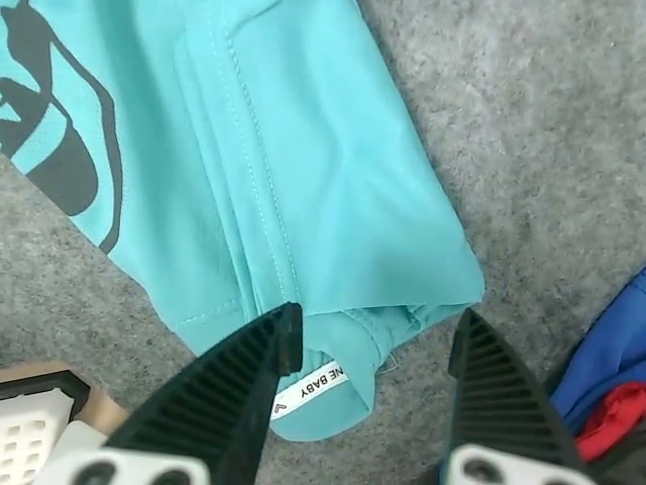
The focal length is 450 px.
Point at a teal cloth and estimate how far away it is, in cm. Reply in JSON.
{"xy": [243, 133], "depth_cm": 17.6}
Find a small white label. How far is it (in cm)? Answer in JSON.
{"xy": [328, 376], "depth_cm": 19.8}
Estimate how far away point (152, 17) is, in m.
0.161
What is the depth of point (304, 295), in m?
0.193
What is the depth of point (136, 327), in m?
0.199
